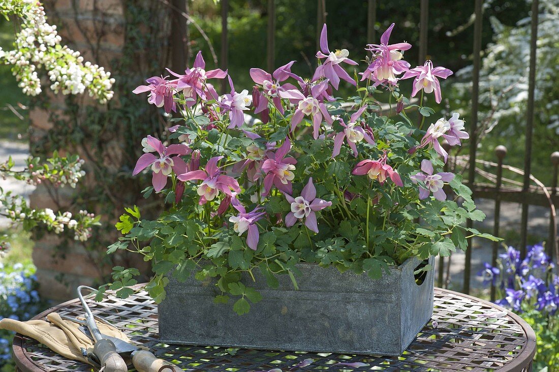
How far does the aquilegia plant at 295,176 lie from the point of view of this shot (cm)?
About 144.5cm

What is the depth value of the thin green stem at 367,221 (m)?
About 1.400m

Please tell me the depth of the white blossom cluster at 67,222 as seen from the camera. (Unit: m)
About 1.844m

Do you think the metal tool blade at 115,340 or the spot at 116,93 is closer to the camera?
The metal tool blade at 115,340

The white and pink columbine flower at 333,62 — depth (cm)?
About 140.4cm

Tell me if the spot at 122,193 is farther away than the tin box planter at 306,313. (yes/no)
Yes

